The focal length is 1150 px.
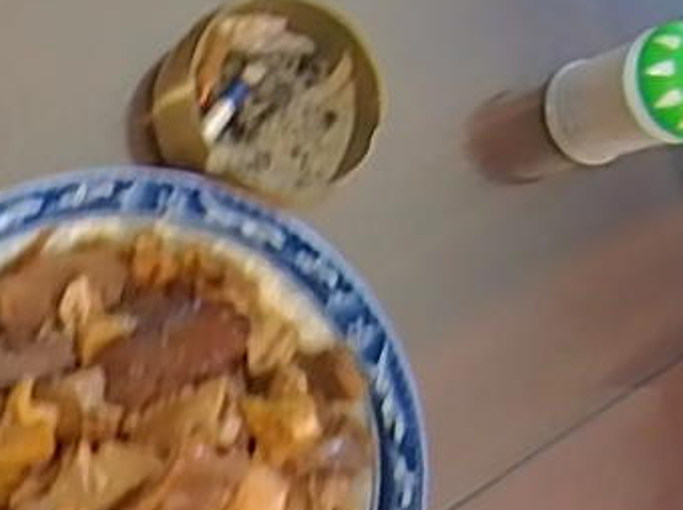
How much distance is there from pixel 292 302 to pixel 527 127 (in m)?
0.16

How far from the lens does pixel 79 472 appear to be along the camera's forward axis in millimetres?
381

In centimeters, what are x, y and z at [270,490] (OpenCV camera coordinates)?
(-2.6, 8.5, 41.5)

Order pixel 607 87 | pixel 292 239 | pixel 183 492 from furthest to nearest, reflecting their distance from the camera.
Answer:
pixel 607 87
pixel 292 239
pixel 183 492

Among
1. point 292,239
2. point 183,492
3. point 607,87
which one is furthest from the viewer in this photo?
point 607,87

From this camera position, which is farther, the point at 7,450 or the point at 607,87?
the point at 607,87

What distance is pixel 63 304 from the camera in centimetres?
40.4

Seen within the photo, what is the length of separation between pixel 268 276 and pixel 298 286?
12mm

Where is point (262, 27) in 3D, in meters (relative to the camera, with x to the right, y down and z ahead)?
(-0.031, -0.089, 0.455)

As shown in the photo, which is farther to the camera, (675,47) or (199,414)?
(675,47)

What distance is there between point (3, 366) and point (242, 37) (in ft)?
0.51

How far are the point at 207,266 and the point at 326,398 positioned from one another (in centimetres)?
6.9

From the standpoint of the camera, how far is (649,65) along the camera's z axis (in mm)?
454

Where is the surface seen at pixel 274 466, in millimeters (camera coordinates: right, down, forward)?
(-24, 77, 416)

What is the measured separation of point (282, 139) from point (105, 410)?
135mm

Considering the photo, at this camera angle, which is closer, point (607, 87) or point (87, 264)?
point (87, 264)

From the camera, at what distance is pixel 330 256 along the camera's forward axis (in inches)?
16.88

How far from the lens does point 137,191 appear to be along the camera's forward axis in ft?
1.34

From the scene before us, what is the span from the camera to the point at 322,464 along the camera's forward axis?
16.59 inches

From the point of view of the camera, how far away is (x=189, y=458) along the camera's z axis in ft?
1.24

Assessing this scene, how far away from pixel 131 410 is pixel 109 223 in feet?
0.23

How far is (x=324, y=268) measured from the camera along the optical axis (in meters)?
0.43

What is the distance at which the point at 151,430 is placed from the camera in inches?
15.35
